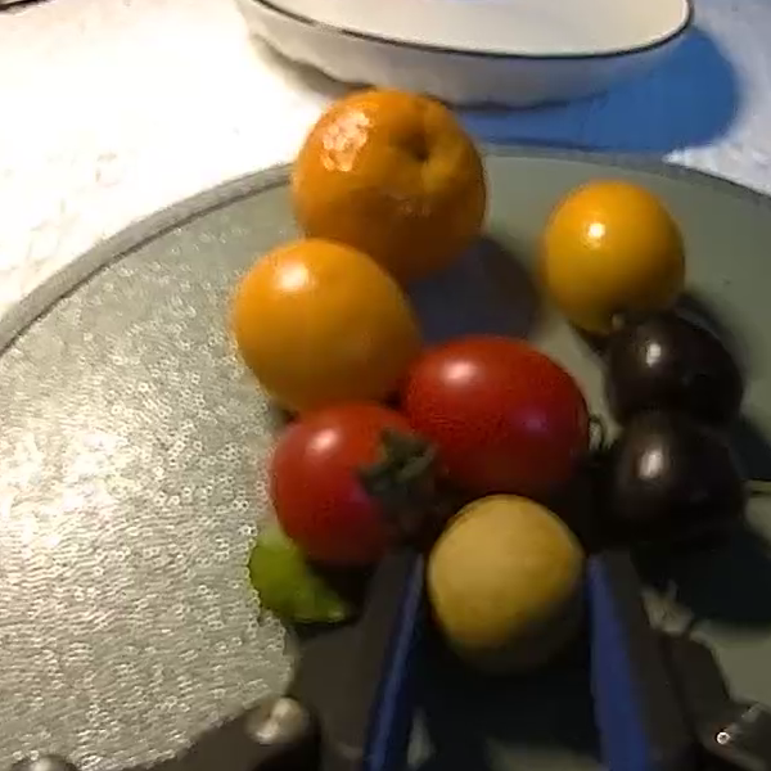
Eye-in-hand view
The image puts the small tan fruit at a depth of 0.111 m.
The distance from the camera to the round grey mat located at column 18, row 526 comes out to 0.125 m.
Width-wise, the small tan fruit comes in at 0.023 m.
